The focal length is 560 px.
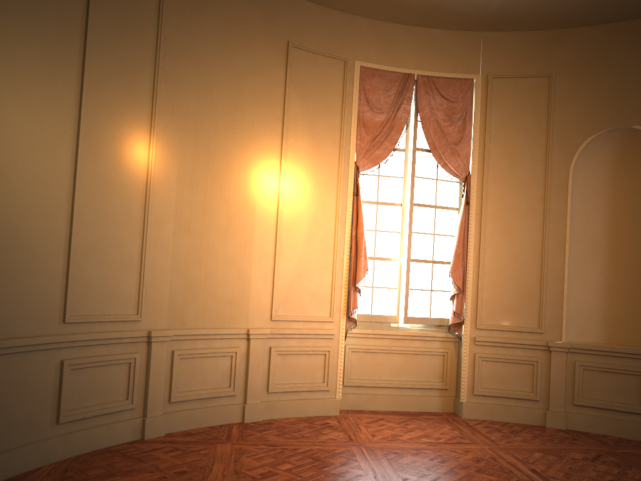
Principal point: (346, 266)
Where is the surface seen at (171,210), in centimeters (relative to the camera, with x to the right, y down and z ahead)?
(-150, -48, 477)

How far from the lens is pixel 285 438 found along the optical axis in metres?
4.82

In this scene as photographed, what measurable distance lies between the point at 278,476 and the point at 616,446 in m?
3.26

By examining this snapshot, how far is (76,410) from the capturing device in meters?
4.05

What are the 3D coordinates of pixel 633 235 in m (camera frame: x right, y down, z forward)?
(3.10, -0.33, 5.99)

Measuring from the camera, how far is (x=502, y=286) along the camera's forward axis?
602 cm

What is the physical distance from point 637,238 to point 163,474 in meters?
5.17

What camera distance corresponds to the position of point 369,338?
6.16m

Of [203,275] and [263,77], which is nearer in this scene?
[203,275]

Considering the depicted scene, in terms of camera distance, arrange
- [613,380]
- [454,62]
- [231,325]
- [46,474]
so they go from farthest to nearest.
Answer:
1. [454,62]
2. [613,380]
3. [231,325]
4. [46,474]

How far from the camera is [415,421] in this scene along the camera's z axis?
225 inches

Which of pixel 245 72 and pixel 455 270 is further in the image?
pixel 455 270

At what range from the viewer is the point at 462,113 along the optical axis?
6128 mm

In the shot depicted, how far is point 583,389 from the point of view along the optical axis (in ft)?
18.8

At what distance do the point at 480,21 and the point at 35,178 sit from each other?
465 cm

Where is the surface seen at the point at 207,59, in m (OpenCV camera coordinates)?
(-1.26, -1.87, 5.03)

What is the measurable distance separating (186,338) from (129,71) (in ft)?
7.38

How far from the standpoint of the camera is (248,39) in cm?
534

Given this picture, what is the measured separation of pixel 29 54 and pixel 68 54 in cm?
34

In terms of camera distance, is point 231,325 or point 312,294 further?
point 312,294

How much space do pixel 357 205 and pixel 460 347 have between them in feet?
6.46

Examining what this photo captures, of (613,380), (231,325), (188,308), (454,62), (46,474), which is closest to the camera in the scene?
(46,474)

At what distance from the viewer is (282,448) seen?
14.8 ft
